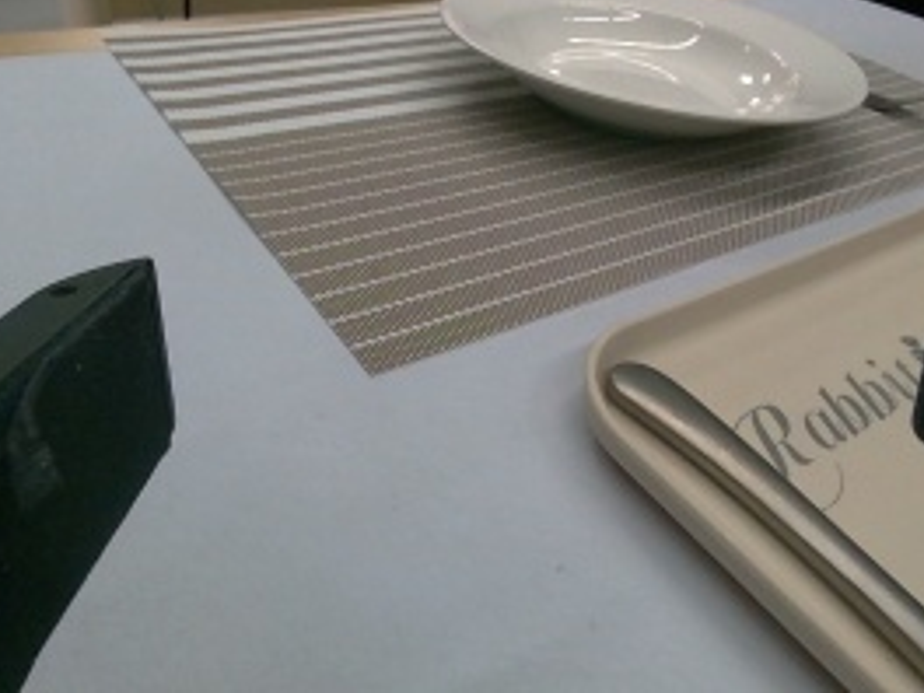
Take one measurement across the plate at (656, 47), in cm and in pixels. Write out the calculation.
Actual size ≈ 19.8 cm
Edges: (449, 29), (865, 89)
Size in pixels = √((865 − 449)² + (89 − 29)²) = 420 px
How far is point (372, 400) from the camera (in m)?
0.200
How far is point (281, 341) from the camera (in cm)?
21.5
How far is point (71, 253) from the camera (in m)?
0.237
